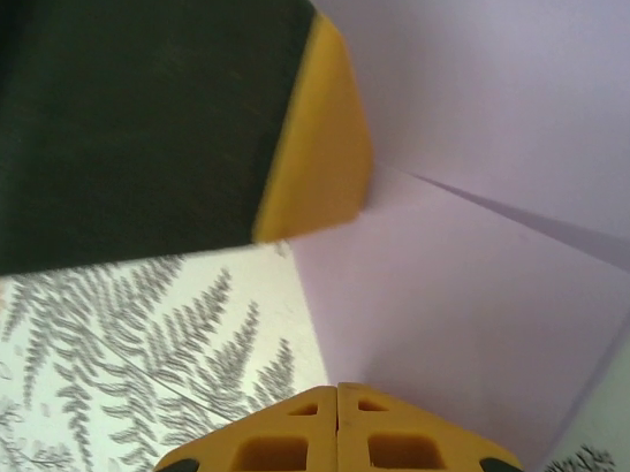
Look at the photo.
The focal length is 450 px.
how much further back is the surface at 411,180 compared to the surface at 385,412
Answer: 21 mm
how much further back is the surface at 138,379 compared to the surface at 500,93
[A] 15 mm [B] 55 mm [C] 29 mm
Answer: B
Let me know whether the surface at 558,22 is farther from the camera than 50 mm.
[A] No [B] Yes
Answer: B
how far away is the surface at 496,77 from the camera in this shot
[A] 44 mm [B] 89 mm
Answer: B
please estimate depth for the surface at 317,170
[A] 45 mm [B] 73 mm [C] 28 mm
Answer: B
